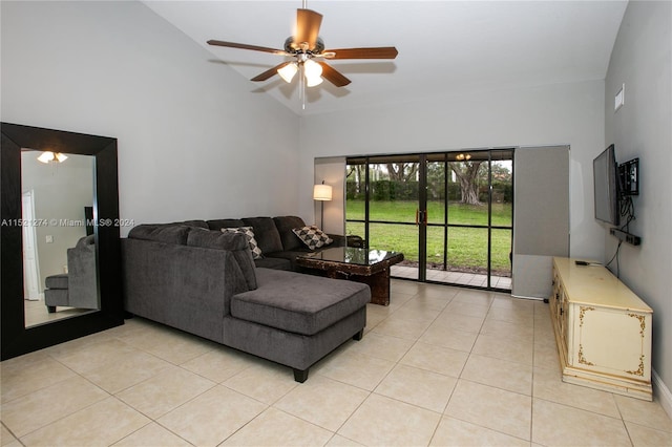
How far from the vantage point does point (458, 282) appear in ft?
17.3

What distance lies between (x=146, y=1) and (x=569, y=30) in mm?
4562

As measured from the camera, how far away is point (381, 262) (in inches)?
161

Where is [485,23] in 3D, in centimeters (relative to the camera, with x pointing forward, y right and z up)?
(356, 152, 203)

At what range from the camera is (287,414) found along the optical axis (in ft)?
6.97

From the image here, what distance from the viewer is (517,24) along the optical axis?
3525 millimetres

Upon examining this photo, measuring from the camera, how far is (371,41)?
4.05 metres

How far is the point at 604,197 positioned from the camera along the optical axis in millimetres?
3285

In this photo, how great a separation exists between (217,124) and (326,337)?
145 inches

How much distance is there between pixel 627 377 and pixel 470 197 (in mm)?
3061

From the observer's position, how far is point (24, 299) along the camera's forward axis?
9.73ft

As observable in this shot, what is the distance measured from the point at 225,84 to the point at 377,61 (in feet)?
7.27

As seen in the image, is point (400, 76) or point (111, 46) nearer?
point (111, 46)

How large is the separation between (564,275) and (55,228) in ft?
15.7

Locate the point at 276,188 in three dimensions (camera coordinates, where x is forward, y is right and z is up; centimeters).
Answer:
(616, -104, 62)

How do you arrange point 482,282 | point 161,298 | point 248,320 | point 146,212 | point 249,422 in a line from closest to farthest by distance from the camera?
point 249,422, point 248,320, point 161,298, point 146,212, point 482,282

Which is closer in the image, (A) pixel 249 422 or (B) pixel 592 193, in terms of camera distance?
(A) pixel 249 422

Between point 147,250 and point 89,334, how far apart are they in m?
0.97

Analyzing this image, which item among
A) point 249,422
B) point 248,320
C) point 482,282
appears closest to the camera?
point 249,422

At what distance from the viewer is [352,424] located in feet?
6.68

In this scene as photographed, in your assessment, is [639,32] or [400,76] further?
[400,76]

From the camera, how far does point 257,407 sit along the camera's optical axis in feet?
7.20

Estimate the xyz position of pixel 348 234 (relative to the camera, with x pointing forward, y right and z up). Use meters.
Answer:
(6.25, 0.22, -0.20)
